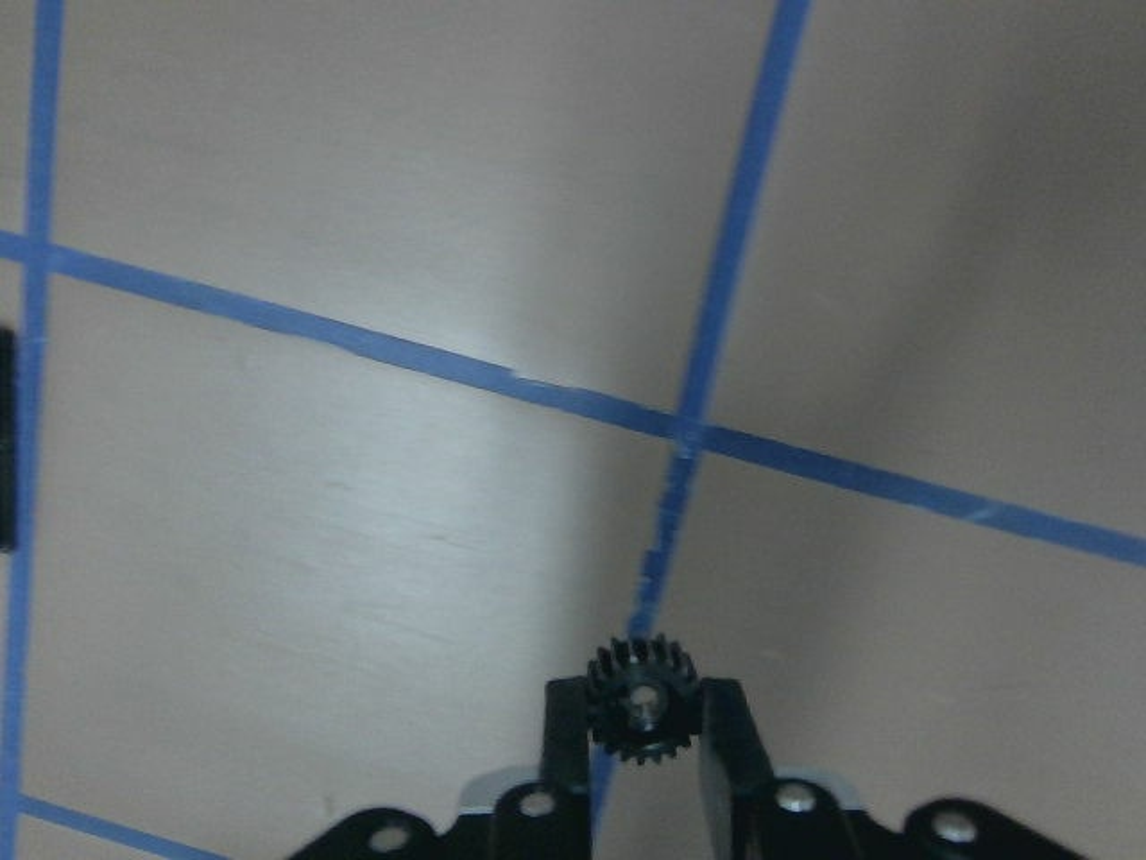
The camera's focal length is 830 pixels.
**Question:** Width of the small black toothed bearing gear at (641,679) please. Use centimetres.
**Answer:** 2.0 cm

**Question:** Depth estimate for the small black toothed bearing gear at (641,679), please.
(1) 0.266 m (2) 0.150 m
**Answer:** 2

